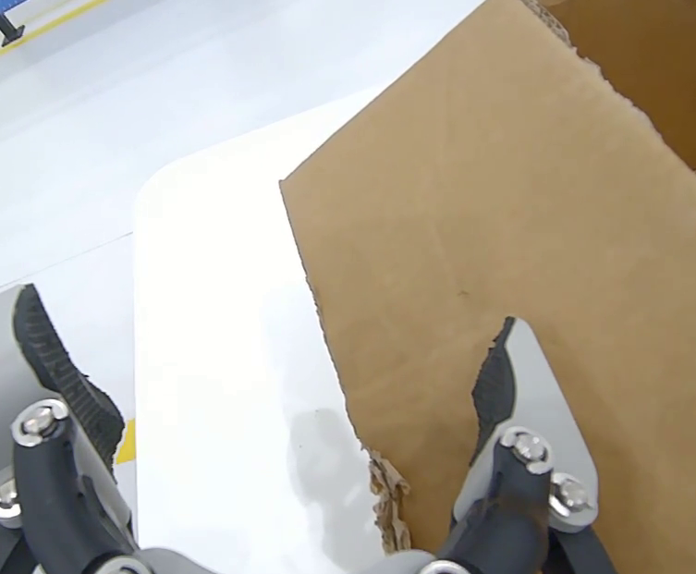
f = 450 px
How much distance lies between the spot at pixel x=153, y=12 and the spot at pixel x=363, y=32, point to point, in centimeters? Tell me briefly. Close to 111cm.
Who is nearer to the camera, the spot at pixel x=528, y=97 or the spot at pixel x=153, y=12? Answer in a sentence. I'd say the spot at pixel x=528, y=97.
Out of the spot at pixel x=159, y=532 and the spot at pixel x=363, y=32, which is closer in? Tell me briefly. The spot at pixel x=159, y=532, I think.
what depth is the spot at pixel x=112, y=50 at
I need it in centimeters. Tell me briefly. Maybe 187cm.
For my depth test, please say which of the spot at pixel x=60, y=162 and the spot at pixel x=464, y=26 is the farther object. Tell me briefly. Farther: the spot at pixel x=60, y=162
How long would a straight line from the spot at pixel x=112, y=50 to the spot at pixel x=528, y=97 be, in centimeters? Tell me briefly. 229cm
